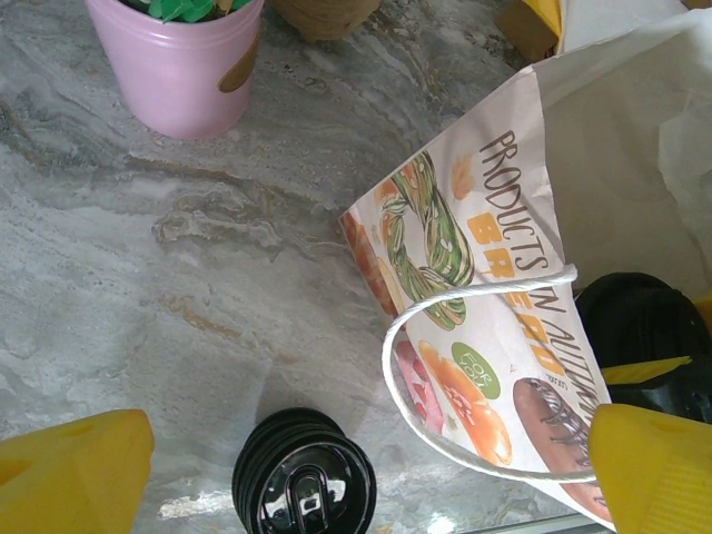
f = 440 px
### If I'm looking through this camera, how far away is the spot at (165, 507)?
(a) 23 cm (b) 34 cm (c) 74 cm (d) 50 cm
b

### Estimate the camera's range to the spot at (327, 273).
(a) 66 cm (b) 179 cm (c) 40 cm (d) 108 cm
c

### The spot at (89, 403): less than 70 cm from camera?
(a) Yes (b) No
a

